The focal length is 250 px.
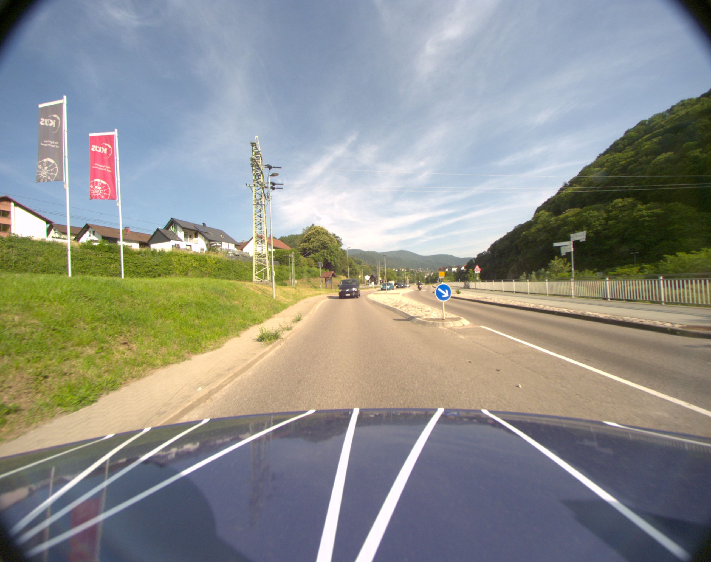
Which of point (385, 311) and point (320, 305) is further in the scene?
point (320, 305)

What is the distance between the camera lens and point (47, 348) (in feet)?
12.8

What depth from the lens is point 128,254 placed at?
101 ft

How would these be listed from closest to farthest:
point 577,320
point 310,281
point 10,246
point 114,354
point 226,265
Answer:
point 114,354, point 577,320, point 10,246, point 226,265, point 310,281

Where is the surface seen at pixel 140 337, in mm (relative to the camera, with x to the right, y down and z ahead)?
(-4529, 1116, 5223)

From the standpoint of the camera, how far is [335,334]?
8.14 meters

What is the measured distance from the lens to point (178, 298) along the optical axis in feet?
27.9

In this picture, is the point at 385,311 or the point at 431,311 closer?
the point at 431,311

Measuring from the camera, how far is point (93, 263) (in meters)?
25.8

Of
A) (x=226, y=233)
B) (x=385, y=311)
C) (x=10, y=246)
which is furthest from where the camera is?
(x=226, y=233)

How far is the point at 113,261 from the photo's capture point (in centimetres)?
2763

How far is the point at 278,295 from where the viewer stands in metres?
18.7

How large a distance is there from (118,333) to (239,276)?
132ft

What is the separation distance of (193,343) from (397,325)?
20.2 ft

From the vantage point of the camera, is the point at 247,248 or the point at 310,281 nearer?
the point at 310,281

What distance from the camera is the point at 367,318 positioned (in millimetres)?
11038

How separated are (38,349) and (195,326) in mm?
3168

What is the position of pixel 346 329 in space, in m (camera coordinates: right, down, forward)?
(-0.39, 1.65, 9.09)

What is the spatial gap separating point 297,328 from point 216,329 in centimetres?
258

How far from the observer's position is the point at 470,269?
128 ft

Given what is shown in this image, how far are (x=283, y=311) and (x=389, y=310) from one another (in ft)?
19.1

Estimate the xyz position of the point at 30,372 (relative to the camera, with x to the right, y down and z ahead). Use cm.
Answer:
(-442, 120, 338)

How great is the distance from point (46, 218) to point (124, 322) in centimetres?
7453
